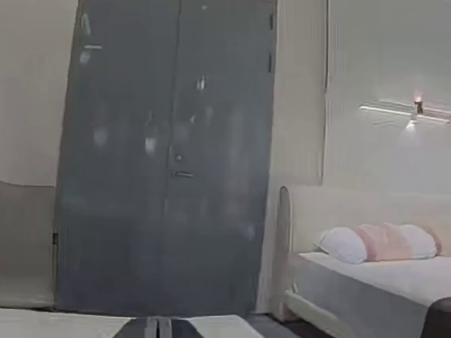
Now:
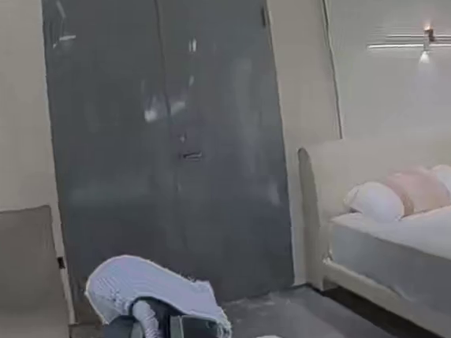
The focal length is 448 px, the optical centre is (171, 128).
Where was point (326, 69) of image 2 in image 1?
[318, 121]
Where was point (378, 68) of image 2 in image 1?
[365, 128]
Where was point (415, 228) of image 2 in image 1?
[373, 270]
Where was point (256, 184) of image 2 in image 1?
[237, 212]
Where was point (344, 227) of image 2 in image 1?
[309, 262]
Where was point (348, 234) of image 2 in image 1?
[311, 268]
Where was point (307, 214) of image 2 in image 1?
[278, 247]
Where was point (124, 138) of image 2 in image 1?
[126, 148]
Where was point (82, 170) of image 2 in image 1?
[82, 168]
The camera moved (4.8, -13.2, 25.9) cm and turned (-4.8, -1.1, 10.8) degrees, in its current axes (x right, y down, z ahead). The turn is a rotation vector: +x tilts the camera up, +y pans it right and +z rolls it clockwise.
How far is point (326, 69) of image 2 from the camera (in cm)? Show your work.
Same point in image 1: (318, 121)
Lens distortion: too large to triangulate
Depth ≈ 290.2 cm
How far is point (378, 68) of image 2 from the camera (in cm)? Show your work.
Same point in image 1: (365, 128)
Lens distortion: too large to triangulate
Depth ≈ 295.5 cm
